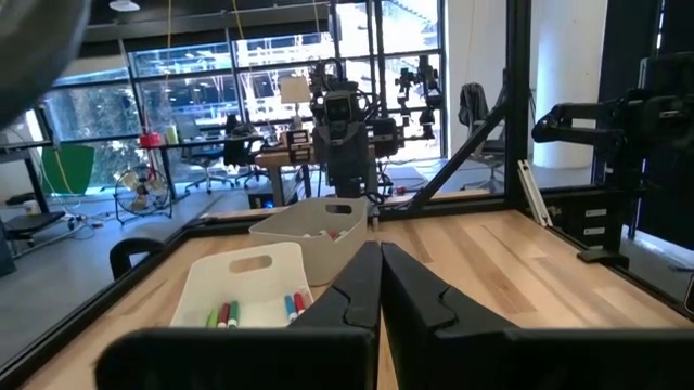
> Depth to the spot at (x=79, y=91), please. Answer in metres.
4.497 m
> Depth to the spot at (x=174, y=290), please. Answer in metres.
0.559 m
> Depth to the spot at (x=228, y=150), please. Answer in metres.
4.340 m
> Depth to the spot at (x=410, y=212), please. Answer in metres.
0.782 m
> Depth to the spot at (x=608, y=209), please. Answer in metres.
0.764 m
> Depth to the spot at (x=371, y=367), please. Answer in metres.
0.040 m
